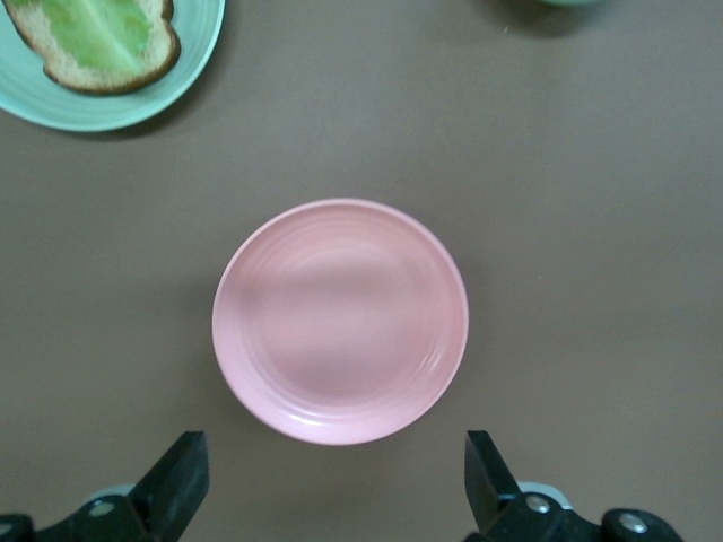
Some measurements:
The approach depth from the fingertips to the pink plate @ (340, 321) is about 20 cm.
